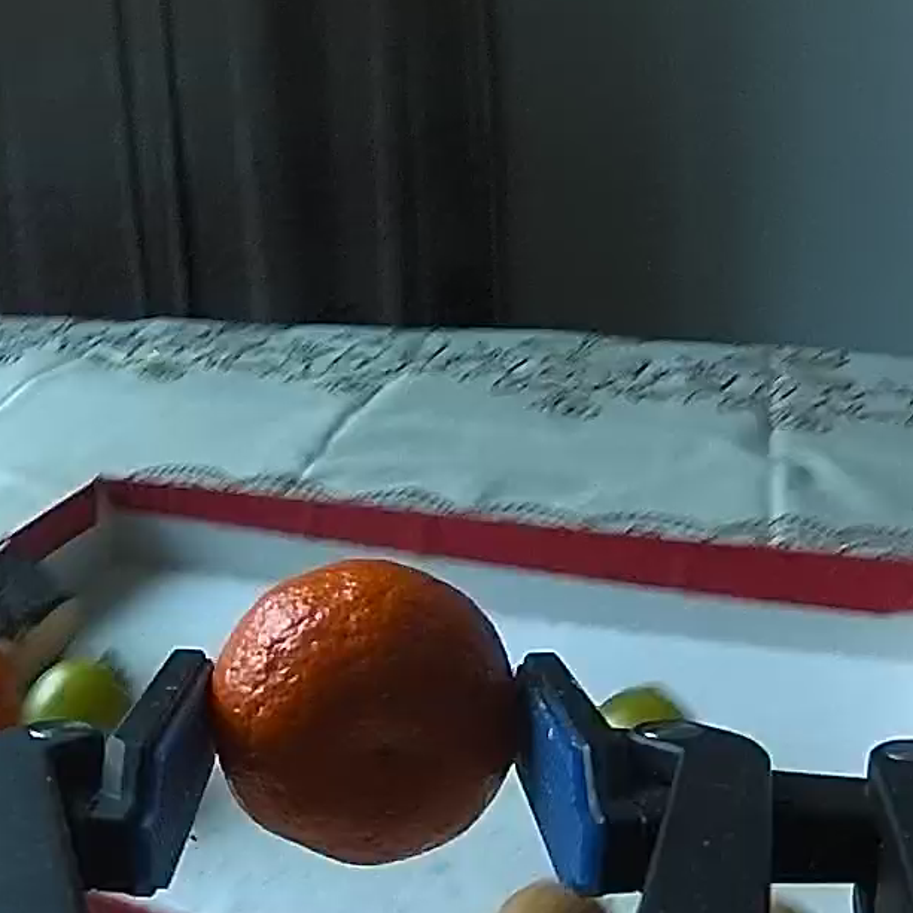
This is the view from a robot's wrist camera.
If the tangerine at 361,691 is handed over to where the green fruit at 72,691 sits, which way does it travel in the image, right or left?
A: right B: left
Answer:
B
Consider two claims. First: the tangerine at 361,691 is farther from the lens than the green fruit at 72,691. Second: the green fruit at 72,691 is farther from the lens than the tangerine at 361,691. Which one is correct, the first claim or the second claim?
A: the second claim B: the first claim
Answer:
A
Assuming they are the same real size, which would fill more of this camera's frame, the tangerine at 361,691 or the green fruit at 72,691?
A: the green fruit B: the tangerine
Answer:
B
